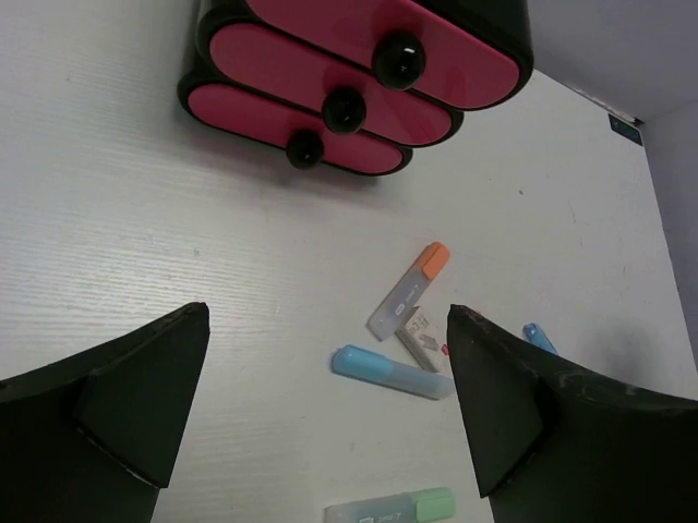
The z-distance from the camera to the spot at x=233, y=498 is 0.282 meters.
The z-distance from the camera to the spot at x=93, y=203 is 0.282 meters.
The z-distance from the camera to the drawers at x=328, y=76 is 0.270 meters.
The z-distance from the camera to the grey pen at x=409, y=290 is 0.385 meters.
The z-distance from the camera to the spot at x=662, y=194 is 0.764 meters.
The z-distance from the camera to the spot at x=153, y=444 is 0.108 meters.
